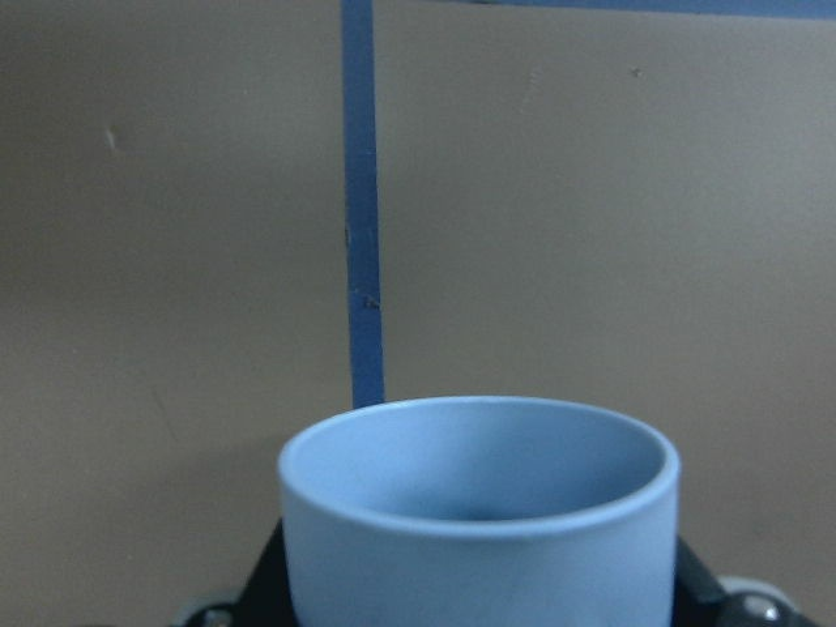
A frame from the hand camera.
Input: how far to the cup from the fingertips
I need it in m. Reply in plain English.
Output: The fingertips are 0.011m from the cup.
